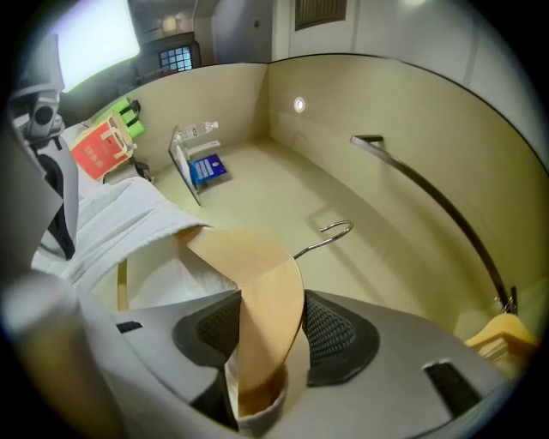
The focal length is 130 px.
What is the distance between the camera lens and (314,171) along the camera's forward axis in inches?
25.87

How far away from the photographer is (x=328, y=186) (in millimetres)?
579

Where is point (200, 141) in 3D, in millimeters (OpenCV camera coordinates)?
(-526, -554, 742)

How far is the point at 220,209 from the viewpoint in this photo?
1.607 ft

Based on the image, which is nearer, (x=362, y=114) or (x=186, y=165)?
(x=362, y=114)

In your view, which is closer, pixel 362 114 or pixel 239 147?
pixel 362 114

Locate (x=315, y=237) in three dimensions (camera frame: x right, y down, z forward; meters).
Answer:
(0.130, 0.054, 0.419)

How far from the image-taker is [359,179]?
0.509 m

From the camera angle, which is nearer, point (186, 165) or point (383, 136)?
point (383, 136)

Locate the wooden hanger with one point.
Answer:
[256, 291]

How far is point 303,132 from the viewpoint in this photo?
0.666 m

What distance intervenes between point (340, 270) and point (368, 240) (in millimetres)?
171

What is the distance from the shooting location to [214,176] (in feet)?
1.796

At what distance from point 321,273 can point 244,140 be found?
3.409 ft

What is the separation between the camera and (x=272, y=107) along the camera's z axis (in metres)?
0.768

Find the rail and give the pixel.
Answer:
(439, 196)

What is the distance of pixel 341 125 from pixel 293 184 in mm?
347

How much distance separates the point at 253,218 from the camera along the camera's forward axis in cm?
46.5

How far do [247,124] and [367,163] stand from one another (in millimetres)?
861
